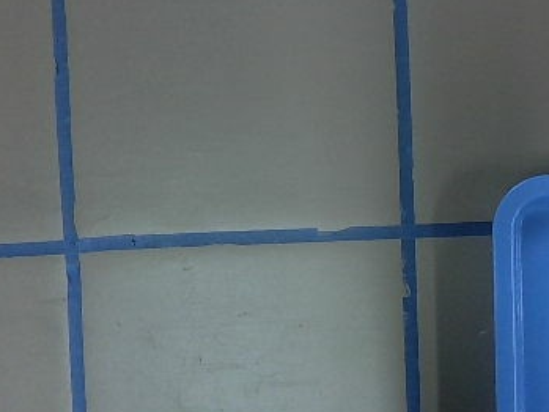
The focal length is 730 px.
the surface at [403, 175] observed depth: 51 centimetres
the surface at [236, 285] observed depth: 52 centimetres
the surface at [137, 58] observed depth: 53 centimetres
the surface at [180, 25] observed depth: 52 centimetres
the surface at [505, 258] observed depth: 47 centimetres
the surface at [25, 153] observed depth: 54 centimetres
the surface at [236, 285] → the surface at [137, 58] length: 17 centimetres
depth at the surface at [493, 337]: 50 centimetres
